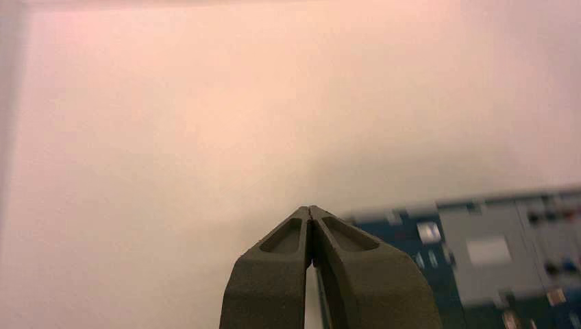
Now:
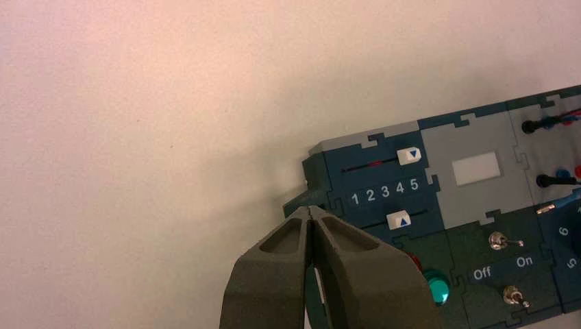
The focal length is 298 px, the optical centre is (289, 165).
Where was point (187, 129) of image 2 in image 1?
[234, 189]
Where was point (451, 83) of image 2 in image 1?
[463, 172]
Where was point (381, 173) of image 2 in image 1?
[404, 244]
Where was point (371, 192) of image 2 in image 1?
hidden
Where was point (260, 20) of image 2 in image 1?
[305, 106]
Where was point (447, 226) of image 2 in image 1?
[462, 301]
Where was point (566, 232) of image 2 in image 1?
[575, 319]
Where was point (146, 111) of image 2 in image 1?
[202, 170]
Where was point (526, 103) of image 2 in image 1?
[531, 199]
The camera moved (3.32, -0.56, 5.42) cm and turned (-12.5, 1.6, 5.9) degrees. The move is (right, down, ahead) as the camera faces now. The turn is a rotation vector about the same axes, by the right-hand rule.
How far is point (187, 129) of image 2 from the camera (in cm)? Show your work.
In image 1: (234, 189)
Lens distortion: small
Corrected for the turn = (234, 189) rotated by (12.5, -1.6, -5.9) degrees = (224, 130)
Shift in x = 224 - 187 = 37 px
Pixels from centre = 224 - 289 = -65 px
Depth = (focal length · move right - pixels from centre · move ahead) / shift = (298 · 3.32 - (-65) · 5.42) / 37 = (989.36 - (-352.3)) / 37 = 1341.66 / 37 = 36.3 cm
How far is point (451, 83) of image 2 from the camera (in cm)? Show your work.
In image 1: (463, 172)
Lens distortion: small
Corrected for the turn = (463, 172) rotated by (12.5, -1.6, -5.9) degrees = (453, 89)
Shift in y = 89 - 83 = 6 px, too small to triangulate
Depth ≈ 39.2 cm
